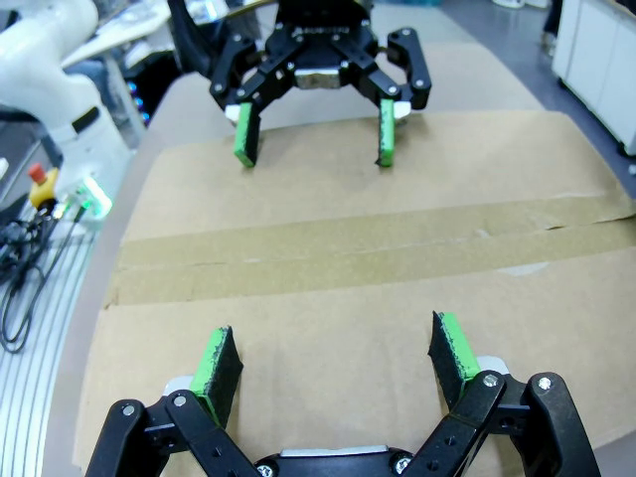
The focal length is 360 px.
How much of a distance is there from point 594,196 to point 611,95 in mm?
2252

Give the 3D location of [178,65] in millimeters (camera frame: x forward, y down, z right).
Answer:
(1855, -1084, -839)

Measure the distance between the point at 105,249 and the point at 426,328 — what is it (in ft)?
1.142

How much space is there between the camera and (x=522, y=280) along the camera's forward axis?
150 mm

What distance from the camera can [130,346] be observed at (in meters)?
0.155

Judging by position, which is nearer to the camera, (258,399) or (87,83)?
(258,399)

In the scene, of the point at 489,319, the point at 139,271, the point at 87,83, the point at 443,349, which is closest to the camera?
the point at 443,349

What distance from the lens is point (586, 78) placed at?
1676mm

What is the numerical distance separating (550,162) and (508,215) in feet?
0.216

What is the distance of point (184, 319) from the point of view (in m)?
0.161

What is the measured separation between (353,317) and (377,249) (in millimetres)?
37

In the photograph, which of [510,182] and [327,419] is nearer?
[327,419]

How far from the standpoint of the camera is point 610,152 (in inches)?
60.66

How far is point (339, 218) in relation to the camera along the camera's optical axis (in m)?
0.188

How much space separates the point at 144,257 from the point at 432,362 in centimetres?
16.0

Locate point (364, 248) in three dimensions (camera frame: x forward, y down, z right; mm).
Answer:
(174, 1, 22)

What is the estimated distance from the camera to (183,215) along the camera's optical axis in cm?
23.7

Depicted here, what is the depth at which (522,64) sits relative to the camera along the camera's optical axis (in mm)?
2223

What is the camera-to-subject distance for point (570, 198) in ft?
0.573

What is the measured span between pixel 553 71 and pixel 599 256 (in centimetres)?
281.4

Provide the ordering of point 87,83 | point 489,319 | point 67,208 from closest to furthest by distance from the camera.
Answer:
1. point 489,319
2. point 87,83
3. point 67,208

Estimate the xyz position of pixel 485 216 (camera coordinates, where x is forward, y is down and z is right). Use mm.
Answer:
(176, -16, 88)
